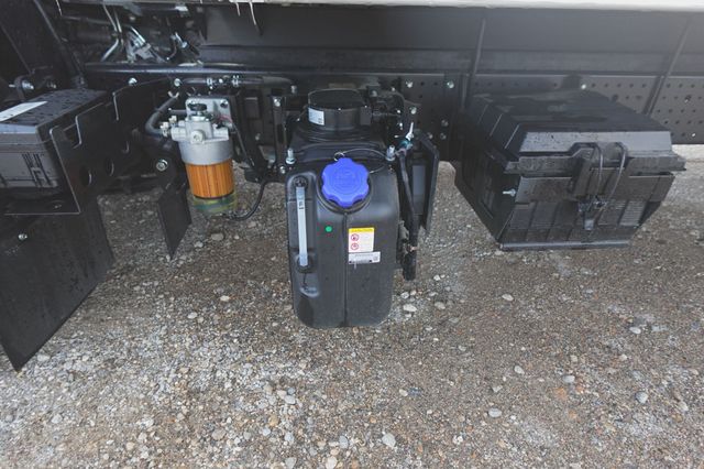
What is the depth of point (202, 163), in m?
0.82
